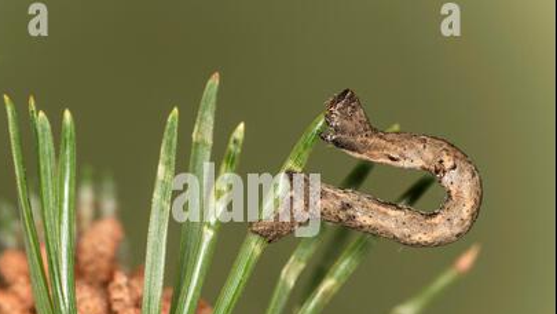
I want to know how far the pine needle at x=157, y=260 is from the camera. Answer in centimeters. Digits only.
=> 13.1
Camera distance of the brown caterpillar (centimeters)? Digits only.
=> 13.5
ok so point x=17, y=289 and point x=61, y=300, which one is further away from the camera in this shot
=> point x=17, y=289
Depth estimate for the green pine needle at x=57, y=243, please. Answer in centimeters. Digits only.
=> 13.2
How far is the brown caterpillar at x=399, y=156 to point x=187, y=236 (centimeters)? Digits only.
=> 2.3
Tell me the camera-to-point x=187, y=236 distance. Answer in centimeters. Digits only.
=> 13.4
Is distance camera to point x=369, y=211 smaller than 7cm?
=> No
